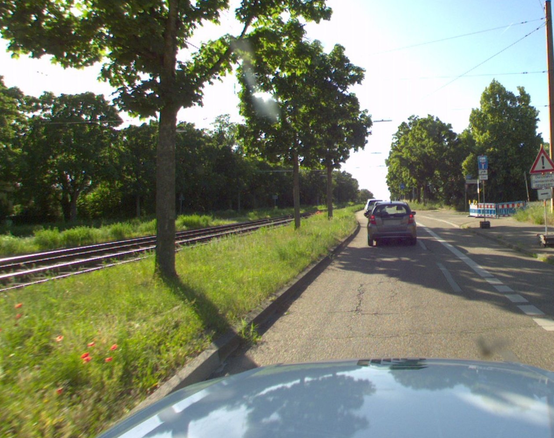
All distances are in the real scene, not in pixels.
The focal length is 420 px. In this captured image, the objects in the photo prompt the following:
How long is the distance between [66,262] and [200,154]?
43303 mm

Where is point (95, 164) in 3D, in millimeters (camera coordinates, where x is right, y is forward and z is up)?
(-16117, 45033, 5156)

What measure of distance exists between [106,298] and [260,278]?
80.0 inches

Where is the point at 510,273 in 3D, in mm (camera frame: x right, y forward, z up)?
(4718, 7796, -1134)

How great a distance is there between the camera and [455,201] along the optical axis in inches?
1882

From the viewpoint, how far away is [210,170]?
5771 cm

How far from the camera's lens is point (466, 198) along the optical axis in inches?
1664

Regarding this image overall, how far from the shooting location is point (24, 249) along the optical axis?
55.9ft

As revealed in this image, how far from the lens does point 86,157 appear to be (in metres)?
40.3

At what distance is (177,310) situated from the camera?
537cm

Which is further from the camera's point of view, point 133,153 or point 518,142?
point 133,153

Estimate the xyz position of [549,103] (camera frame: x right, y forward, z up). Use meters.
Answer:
(13.33, 18.10, 5.61)

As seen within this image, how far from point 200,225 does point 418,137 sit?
33560mm

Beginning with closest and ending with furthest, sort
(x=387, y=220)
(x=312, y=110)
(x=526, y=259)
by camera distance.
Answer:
(x=526, y=259) < (x=387, y=220) < (x=312, y=110)

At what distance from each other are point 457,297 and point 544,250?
6.26 meters

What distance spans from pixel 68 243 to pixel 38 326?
15.4 meters

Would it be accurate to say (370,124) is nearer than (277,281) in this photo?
No

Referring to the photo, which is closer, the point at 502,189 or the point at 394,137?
the point at 502,189

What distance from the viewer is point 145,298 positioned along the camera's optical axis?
6.18 metres

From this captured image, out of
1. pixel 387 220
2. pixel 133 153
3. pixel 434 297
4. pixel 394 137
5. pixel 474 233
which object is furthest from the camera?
pixel 394 137

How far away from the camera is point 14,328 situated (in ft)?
11.7

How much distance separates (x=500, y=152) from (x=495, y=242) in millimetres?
28066

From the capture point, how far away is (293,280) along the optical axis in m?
7.75
